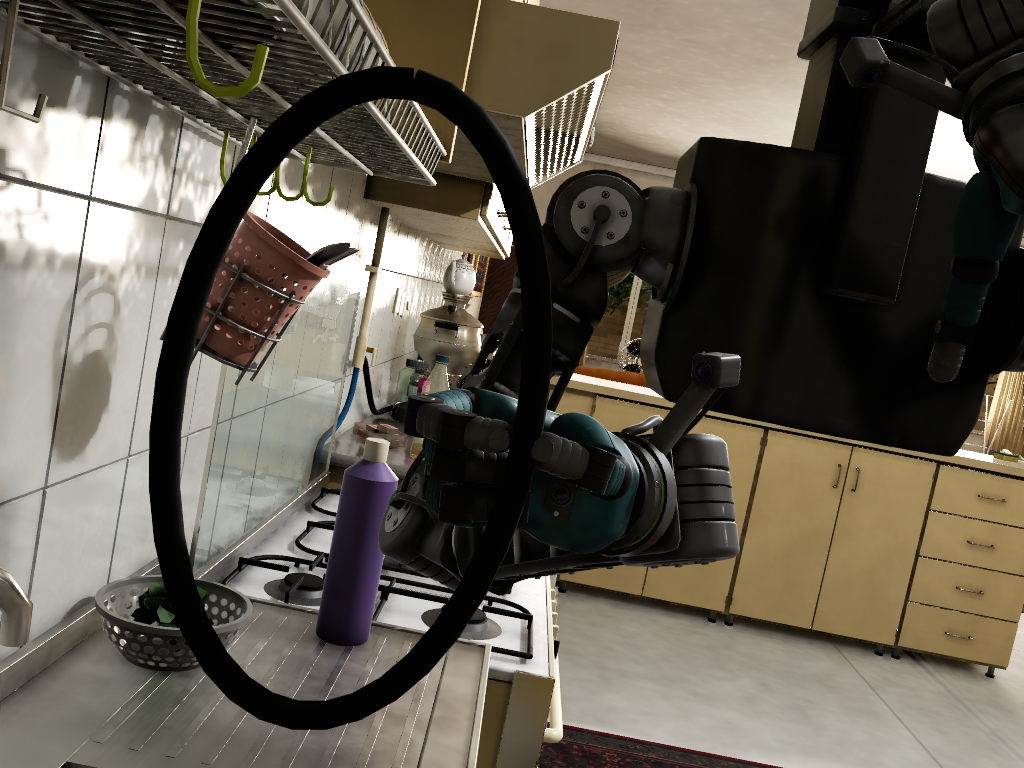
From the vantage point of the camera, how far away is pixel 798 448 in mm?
4278

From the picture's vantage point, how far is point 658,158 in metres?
8.401

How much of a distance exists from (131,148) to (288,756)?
654 mm

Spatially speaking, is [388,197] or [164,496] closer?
[164,496]

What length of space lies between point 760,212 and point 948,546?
12.903 ft

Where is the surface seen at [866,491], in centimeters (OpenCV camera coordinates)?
(162.0, 49.1, 428.7)

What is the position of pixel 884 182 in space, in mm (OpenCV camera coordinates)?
(337, -182, 849)

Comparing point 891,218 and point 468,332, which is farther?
point 468,332

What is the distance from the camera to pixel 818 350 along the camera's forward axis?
35.48 inches

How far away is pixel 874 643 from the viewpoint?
4.362 meters

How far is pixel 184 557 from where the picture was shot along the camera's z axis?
0.369 m

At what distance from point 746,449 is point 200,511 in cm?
331.8

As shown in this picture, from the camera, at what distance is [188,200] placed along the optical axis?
3.905 ft

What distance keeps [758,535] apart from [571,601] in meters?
0.913

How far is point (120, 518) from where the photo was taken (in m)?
1.174

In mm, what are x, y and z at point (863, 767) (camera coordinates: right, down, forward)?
(1173, 1279, 3128)

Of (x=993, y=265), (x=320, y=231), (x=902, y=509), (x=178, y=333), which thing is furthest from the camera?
(x=902, y=509)

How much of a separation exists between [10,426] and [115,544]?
0.343 m

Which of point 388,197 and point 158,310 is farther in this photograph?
point 388,197

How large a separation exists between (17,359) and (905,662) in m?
4.398

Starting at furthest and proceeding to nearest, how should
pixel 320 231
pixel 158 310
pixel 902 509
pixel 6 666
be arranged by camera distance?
pixel 902 509 → pixel 320 231 → pixel 158 310 → pixel 6 666

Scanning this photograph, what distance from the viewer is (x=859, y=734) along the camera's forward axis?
3405mm

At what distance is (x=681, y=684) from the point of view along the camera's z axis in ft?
11.653
